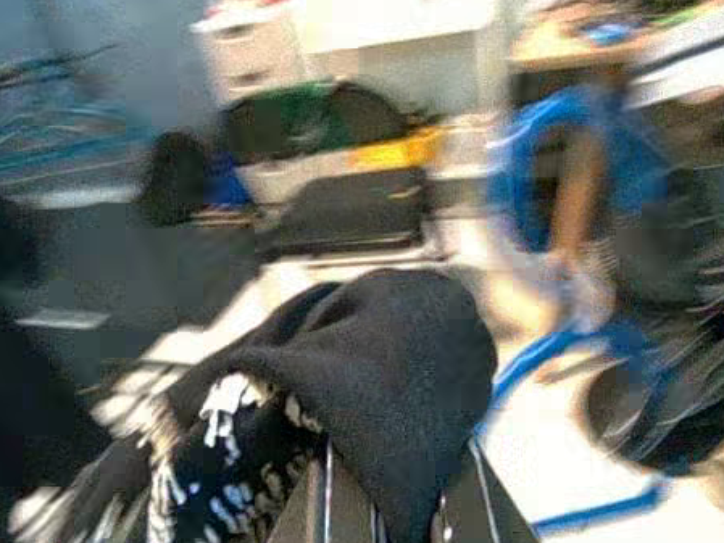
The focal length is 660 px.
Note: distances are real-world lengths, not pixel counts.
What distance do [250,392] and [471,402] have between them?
30mm

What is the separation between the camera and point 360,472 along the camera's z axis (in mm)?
72

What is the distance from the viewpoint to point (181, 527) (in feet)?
0.289

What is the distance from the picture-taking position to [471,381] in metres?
0.089

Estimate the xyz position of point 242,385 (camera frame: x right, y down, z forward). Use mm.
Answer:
(-16, 16, 89)

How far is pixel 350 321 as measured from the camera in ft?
0.312

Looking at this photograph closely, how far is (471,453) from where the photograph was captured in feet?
0.262

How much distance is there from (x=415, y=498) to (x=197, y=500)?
0.108 ft

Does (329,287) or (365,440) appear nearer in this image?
(365,440)

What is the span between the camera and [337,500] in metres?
0.070

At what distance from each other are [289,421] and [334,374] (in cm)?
1.2

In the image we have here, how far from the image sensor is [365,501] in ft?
0.231

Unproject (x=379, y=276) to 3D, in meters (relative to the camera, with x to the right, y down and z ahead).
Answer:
(0.003, 0.001, 0.106)

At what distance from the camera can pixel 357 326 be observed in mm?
92

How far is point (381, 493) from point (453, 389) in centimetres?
1.9

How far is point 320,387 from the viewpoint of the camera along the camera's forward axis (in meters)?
0.079

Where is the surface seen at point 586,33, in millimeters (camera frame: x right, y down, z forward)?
(349, -372, 1058)
